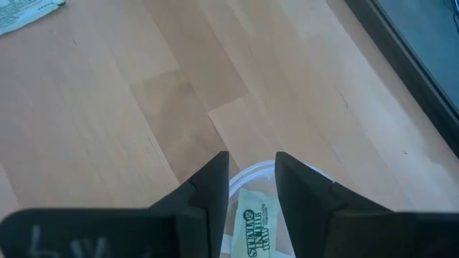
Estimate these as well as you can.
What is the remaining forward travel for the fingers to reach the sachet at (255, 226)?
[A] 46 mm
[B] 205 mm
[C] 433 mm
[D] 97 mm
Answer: [A] 46 mm
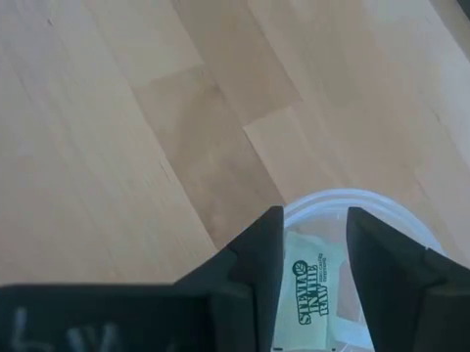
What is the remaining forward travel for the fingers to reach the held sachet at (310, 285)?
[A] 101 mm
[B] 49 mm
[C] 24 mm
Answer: [B] 49 mm
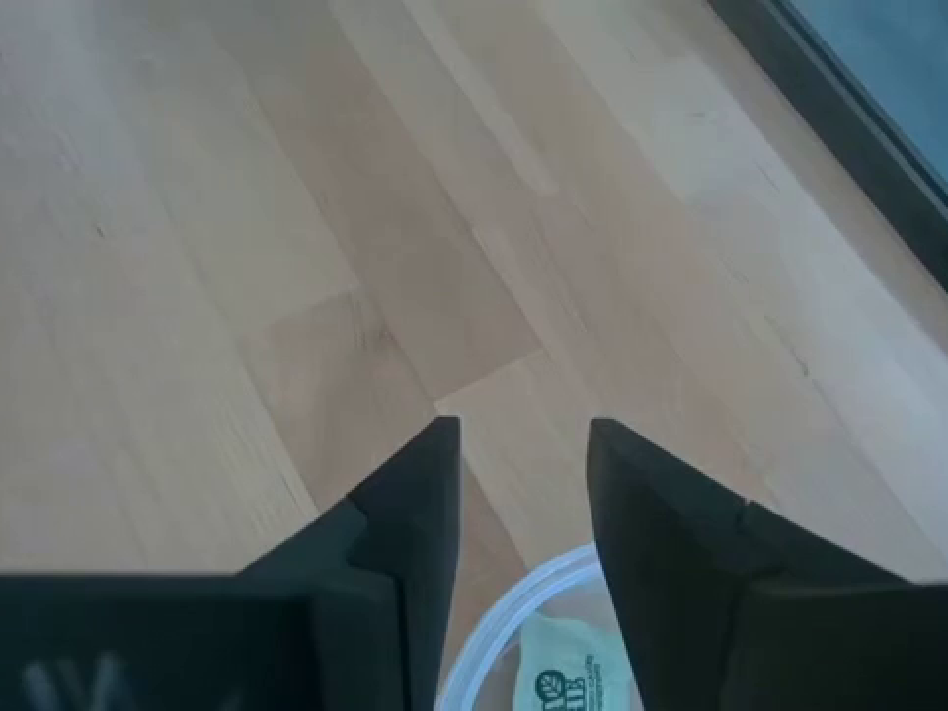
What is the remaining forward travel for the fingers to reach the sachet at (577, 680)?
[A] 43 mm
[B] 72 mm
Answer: [A] 43 mm
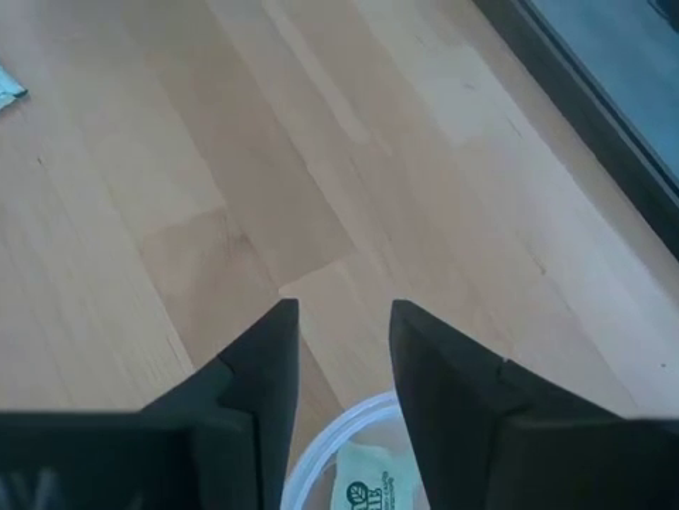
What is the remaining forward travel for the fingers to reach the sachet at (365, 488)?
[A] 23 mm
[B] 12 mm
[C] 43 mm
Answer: [C] 43 mm
